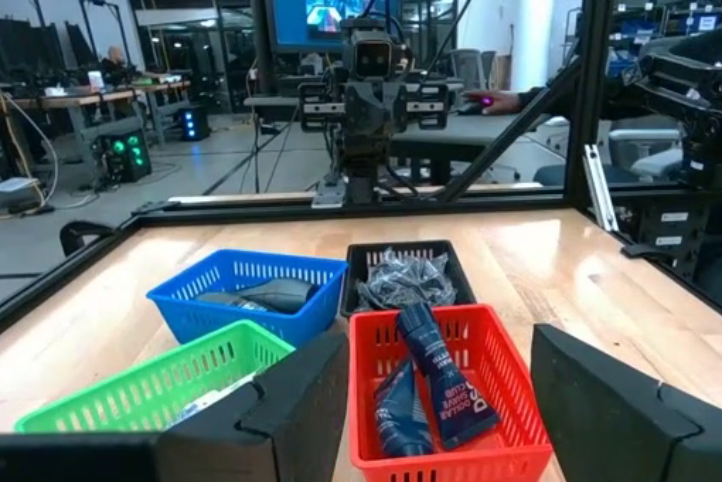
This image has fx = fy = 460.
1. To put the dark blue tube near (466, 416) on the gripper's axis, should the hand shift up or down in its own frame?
Move the gripper down.
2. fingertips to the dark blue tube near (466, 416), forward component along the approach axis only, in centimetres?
15.9 centimetres along the approach axis.
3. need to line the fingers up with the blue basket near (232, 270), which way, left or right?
Left!
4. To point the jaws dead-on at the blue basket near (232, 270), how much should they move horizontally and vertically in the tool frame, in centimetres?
Go 18.9 centimetres left and 12.5 centimetres down.
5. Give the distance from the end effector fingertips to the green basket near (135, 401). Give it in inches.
11.0 inches from the fingertips.
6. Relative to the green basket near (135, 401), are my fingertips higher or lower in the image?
In the image, the fingertips appear higher than the green basket near (135, 401).
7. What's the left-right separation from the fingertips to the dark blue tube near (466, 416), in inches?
Just about 1.5 inches right.
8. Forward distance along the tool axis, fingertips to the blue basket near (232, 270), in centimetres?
That'd be 36.7 centimetres.
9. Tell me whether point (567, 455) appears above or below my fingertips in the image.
Point (567, 455) appears below the fingertips in the image.
